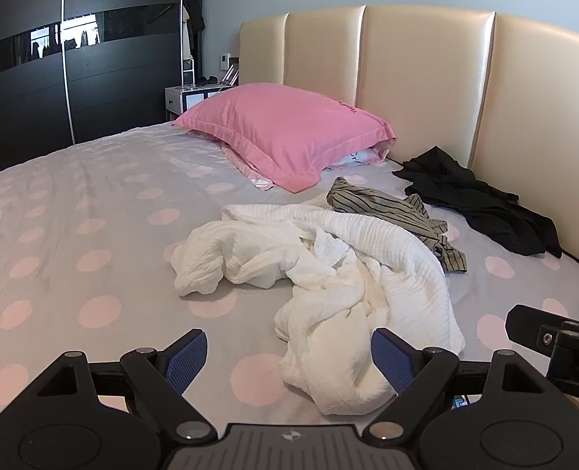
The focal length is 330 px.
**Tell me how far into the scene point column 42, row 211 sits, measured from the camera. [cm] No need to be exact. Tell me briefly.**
Point column 42, row 211 appears at a camera distance of 68 centimeters.

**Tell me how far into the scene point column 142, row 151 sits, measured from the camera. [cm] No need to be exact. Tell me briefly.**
Point column 142, row 151 appears at a camera distance of 108 centimeters.

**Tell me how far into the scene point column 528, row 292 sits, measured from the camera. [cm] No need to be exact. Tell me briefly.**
Point column 528, row 292 appears at a camera distance of 47 centimeters.

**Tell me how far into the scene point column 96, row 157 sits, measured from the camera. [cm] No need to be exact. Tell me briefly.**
Point column 96, row 157 appears at a camera distance of 105 centimeters.

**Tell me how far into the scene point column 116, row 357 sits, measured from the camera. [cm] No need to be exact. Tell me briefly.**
Point column 116, row 357 appears at a camera distance of 34 centimeters.

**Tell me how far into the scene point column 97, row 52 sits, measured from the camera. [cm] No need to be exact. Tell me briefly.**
Point column 97, row 52 appears at a camera distance of 177 centimeters.

